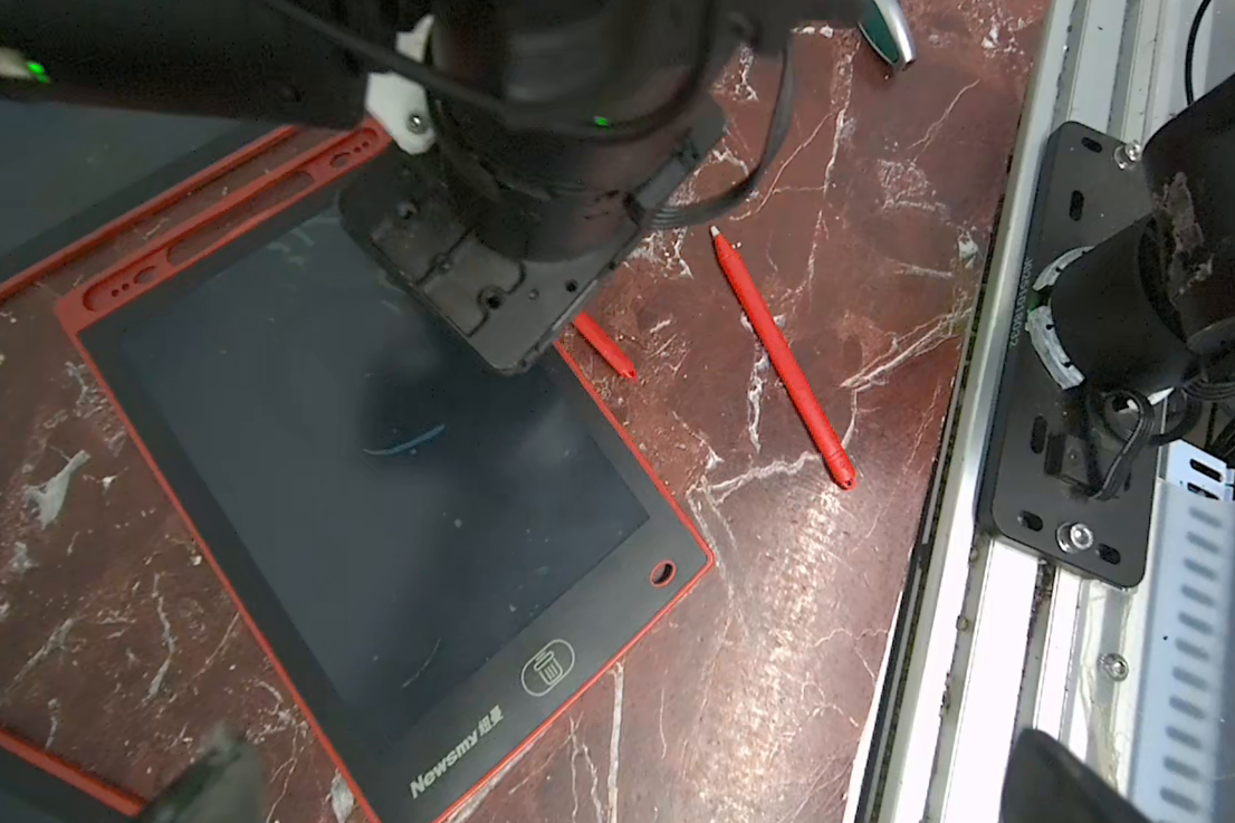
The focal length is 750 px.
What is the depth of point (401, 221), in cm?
20.5
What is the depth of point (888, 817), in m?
0.28
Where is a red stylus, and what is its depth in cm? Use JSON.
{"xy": [726, 250], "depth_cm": 33.0}
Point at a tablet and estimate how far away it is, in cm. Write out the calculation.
Position in the image: (450, 544)
Edges: (235, 195), (556, 713)
Apparent size = √((556 − 235)² + (713 − 195)²) = 609 px
Actual size ≈ 22.6 cm
Distance from the camera = focal length × actual size ÷ apparent size = 750 × 22.6 ÷ 609 = 27.8 cm
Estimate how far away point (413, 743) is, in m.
0.26
